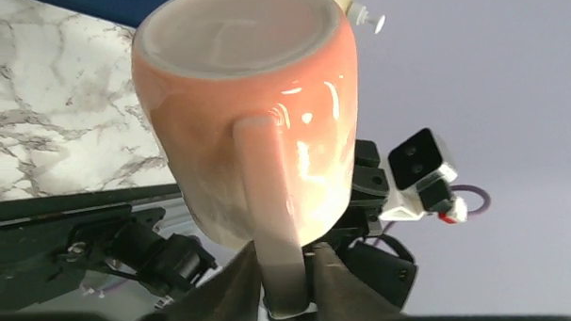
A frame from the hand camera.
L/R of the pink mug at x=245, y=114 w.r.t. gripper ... left
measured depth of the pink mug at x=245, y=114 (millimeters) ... 114
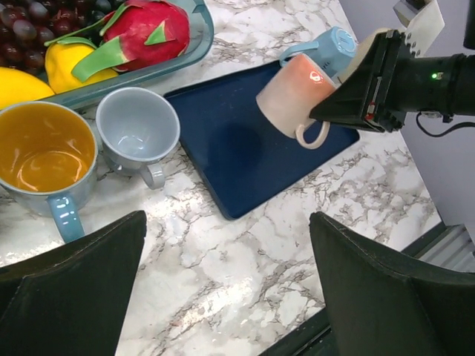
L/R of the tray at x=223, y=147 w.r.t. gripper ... left
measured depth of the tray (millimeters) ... 456
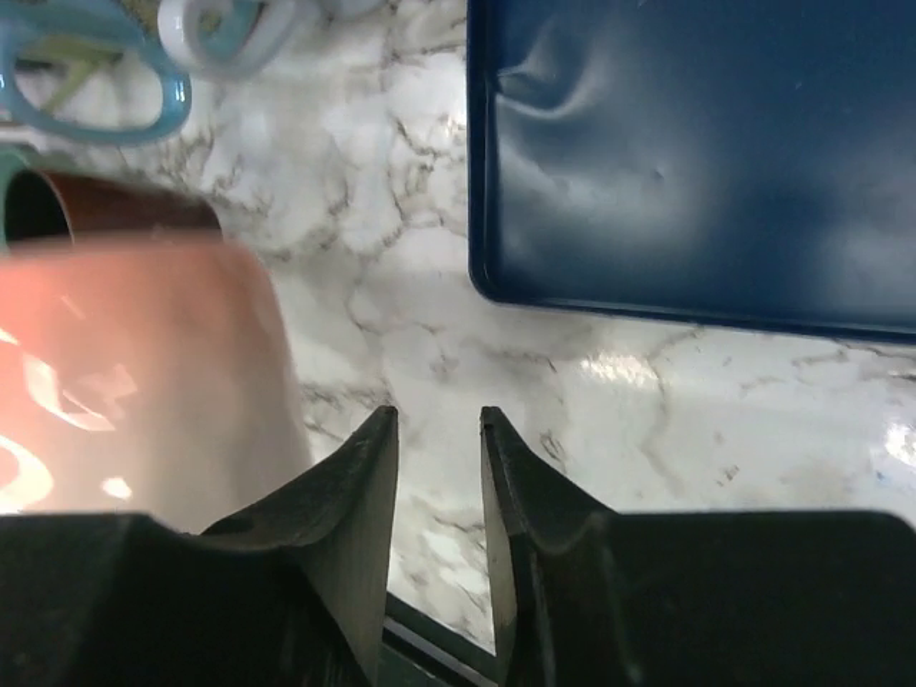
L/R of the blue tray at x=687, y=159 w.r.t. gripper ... right
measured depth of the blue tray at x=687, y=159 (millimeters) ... 189
